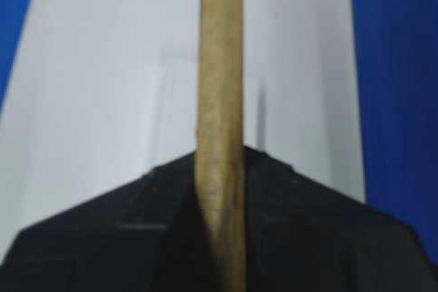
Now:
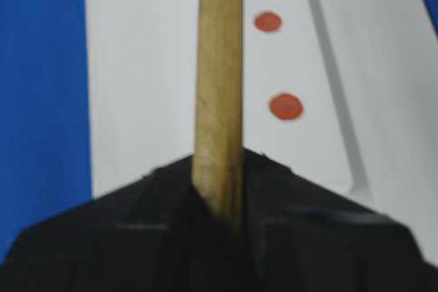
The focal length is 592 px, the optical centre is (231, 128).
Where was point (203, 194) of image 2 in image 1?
moved
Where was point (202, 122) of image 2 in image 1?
moved
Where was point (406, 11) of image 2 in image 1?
hidden
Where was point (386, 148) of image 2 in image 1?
out of view
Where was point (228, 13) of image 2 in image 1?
moved
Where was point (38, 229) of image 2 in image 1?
on the gripper
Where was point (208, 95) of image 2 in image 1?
moved
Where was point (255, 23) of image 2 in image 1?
hidden
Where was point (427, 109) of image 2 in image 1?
out of view
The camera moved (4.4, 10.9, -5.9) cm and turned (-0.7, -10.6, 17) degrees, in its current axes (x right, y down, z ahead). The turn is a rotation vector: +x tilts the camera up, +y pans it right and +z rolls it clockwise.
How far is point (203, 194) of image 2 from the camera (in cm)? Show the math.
Match in image 1: it moved, so can't triangulate
Estimated depth ≈ 11.9 cm
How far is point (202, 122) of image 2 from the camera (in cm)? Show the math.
Match in image 1: it moved, so can't triangulate
Estimated depth ≈ 12.3 cm
